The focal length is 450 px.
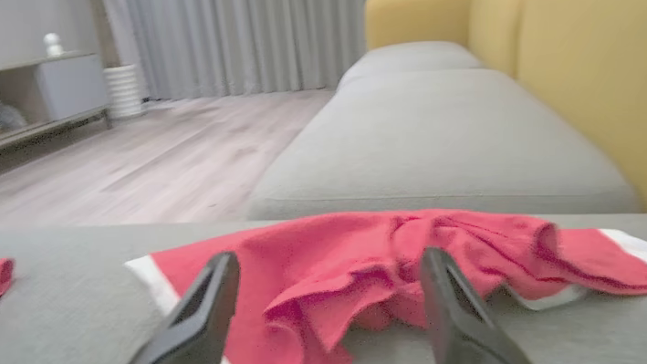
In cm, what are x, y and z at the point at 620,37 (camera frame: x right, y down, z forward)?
(46.8, -22.6, 72.4)

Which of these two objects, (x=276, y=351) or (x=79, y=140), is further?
(x=79, y=140)

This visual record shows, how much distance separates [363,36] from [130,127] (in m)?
1.799

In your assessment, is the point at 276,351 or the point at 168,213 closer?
the point at 276,351

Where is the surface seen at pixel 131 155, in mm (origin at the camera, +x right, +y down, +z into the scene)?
(-962, -130, 2282)

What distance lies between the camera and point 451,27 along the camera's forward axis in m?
2.590

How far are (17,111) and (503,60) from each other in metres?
2.454

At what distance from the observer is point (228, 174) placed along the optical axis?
183.8cm

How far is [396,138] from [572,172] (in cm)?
26.8

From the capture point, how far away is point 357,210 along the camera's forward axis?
63.5 centimetres

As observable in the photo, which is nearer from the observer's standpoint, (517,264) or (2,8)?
(517,264)

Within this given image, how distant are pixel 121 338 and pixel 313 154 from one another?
0.500 metres

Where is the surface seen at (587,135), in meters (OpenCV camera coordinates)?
(0.477, -0.084, 0.821)

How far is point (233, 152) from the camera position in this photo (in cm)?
215.6

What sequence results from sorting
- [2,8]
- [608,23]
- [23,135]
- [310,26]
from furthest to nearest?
1. [310,26]
2. [2,8]
3. [23,135]
4. [608,23]

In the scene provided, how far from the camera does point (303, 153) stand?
2.522ft

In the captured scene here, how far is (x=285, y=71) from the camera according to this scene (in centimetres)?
369.0

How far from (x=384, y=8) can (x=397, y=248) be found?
2.637 metres

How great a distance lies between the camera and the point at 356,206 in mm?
635

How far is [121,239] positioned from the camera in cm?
46.4

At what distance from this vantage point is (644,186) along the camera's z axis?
0.611 m

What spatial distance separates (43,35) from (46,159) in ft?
3.080

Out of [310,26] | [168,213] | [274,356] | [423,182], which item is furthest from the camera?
[310,26]
